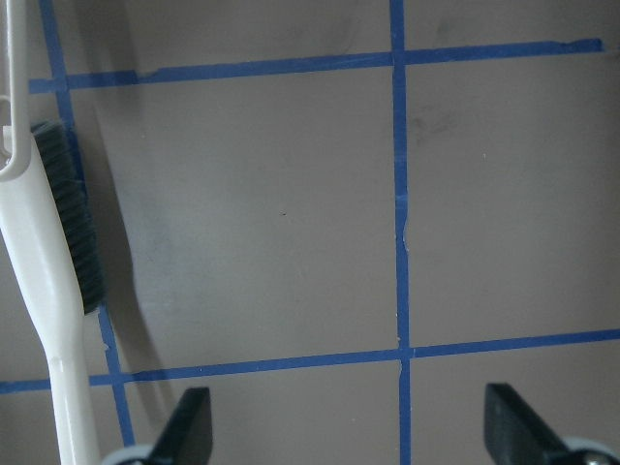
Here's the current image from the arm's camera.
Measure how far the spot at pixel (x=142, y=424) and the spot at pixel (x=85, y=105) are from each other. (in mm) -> 269
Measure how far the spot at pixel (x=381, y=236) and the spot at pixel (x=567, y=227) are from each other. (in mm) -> 152
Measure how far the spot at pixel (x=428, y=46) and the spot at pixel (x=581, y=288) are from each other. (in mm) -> 237
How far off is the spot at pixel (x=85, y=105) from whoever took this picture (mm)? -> 323
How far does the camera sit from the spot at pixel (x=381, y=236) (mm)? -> 358
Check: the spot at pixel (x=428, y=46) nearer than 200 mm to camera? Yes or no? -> No
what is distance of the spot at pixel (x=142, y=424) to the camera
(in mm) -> 389
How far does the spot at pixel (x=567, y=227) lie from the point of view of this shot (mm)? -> 363
